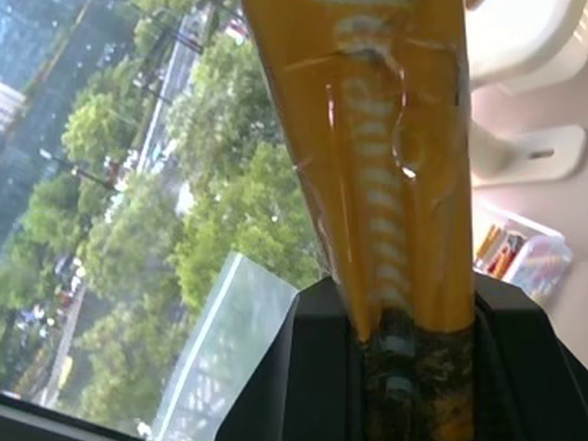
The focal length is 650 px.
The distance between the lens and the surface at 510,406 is 6 cm.
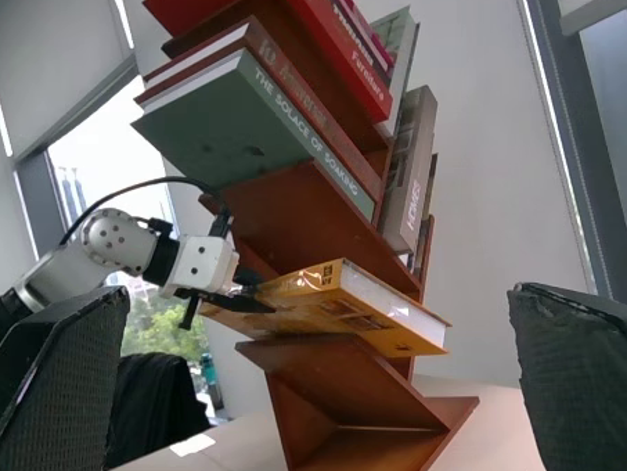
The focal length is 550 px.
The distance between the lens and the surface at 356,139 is 65 cm.
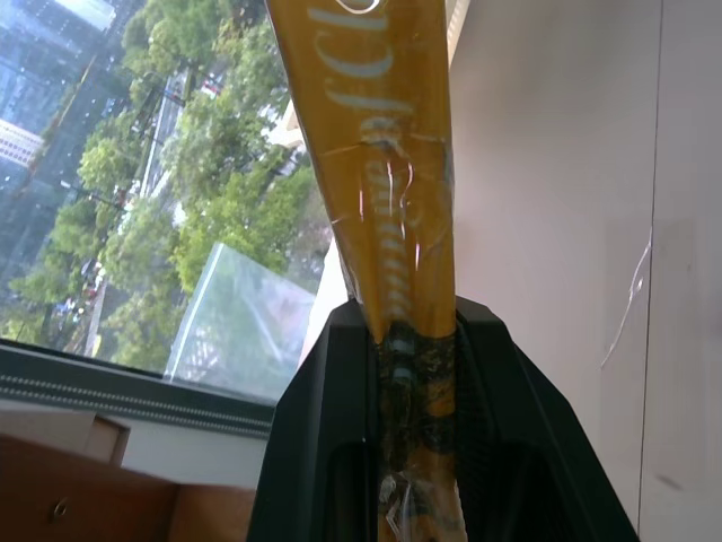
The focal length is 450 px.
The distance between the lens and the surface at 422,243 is 7 cm.
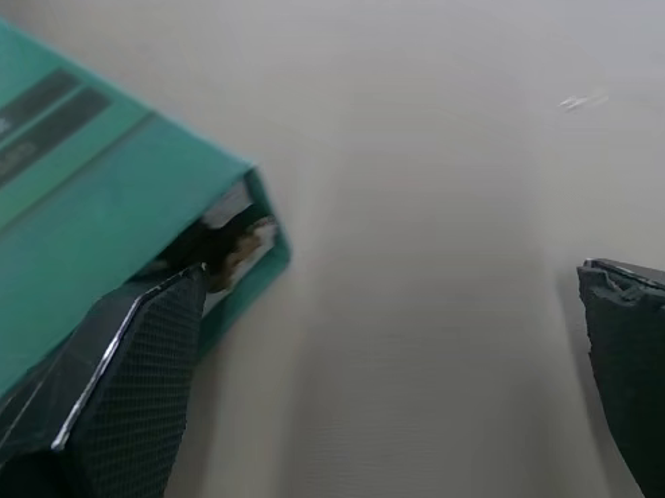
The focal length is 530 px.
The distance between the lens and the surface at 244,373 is 11 cm.
